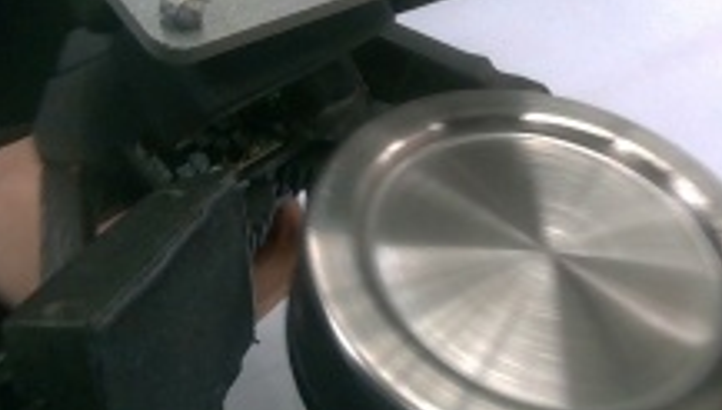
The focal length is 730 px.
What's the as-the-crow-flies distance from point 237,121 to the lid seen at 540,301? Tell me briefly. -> approx 0.083 m
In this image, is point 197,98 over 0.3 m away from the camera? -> Nope
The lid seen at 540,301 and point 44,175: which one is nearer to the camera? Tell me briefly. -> Pretty sure it's the lid seen at 540,301.
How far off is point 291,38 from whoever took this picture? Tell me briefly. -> About 0.123 m.
